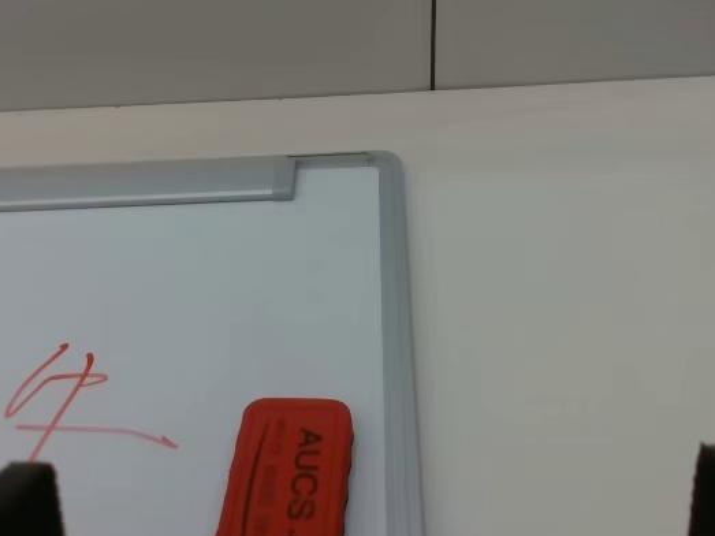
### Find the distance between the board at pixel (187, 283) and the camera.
52.0 centimeters

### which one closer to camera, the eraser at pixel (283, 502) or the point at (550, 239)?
the eraser at pixel (283, 502)

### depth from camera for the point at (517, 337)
47.8 centimeters

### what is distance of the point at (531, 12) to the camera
61.1 centimeters

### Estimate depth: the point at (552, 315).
48.8 centimeters

